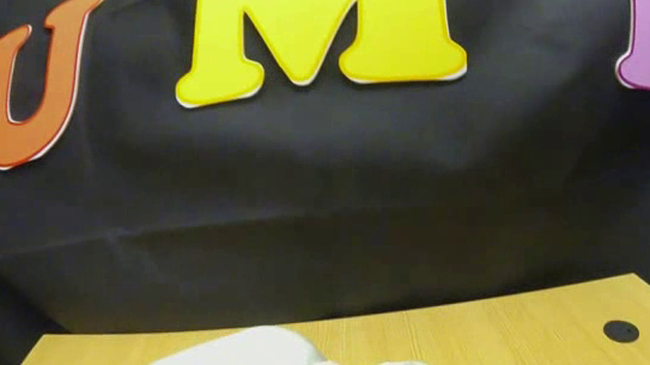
**Question:** Determine whether the spot at column 459, row 320 is located at a distance greater than 100 cm from the camera. Answer yes or no.
**Answer:** No.

**Question:** Determine whether the spot at column 433, row 205 is located at a distance greater than 80 cm from the camera. Answer yes or no.
**Answer:** No.

**Question:** Determine whether the spot at column 132, row 238 is located at a distance greater than 21 cm from the camera. Answer yes or no.
**Answer:** Yes.

**Question:** Determine whether the spot at column 466, row 268 is located at a distance greater than 40 cm from the camera. Answer yes or no.
**Answer:** Yes.

**Question:** Determine whether the spot at column 486, row 10 is located at a distance greater than 28 cm from the camera. Answer yes or no.
**Answer:** Yes.

**Question:** Determine whether the spot at column 447, row 249 is located at a distance greater than 100 cm from the camera. Answer yes or no.
**Answer:** No.

**Question:** Does the spot at column 405, row 12 sit beyond the 20 cm mark from the camera? Answer yes or no.
**Answer:** Yes.

**Question:** distance the spot at column 433, row 205 and the spot at column 459, row 320
Answer in cm.
**Answer:** 18.3

